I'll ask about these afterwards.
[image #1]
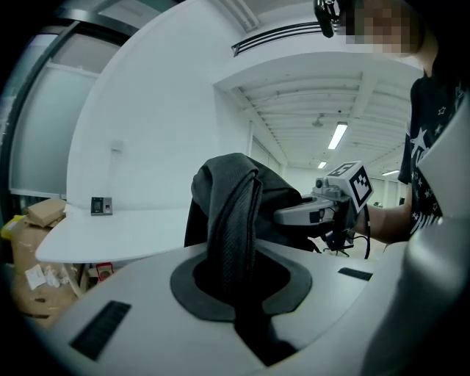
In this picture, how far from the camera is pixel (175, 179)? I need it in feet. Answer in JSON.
{"estimate_ft": 3.5}

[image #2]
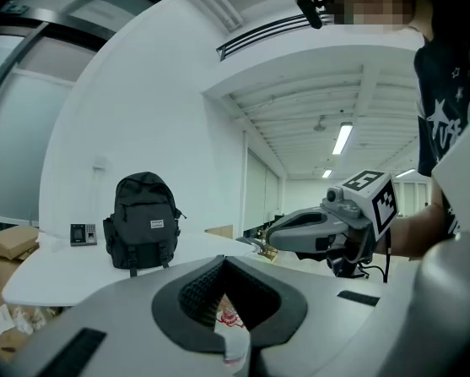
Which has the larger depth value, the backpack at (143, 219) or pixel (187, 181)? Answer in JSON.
{"estimate": "pixel (187, 181)"}

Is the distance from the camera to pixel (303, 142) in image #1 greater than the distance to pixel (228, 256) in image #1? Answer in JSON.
{"estimate": true}

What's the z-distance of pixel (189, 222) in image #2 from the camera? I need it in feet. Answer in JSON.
{"estimate_ft": 4.1}

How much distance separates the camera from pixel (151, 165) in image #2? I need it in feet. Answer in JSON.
{"estimate_ft": 3.0}

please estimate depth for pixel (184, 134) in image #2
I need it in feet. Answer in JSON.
{"estimate_ft": 4.0}

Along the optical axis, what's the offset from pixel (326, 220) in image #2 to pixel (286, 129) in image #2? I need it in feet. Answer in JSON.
{"estimate_ft": 7.8}

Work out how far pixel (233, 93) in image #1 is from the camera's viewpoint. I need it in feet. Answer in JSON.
{"estimate_ft": 4.7}

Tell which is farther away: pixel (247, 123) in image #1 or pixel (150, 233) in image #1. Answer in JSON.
{"estimate": "pixel (247, 123) in image #1"}

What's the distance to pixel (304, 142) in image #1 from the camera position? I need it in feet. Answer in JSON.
{"estimate_ft": 10.0}

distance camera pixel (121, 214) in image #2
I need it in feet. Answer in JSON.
{"estimate_ft": 1.1}

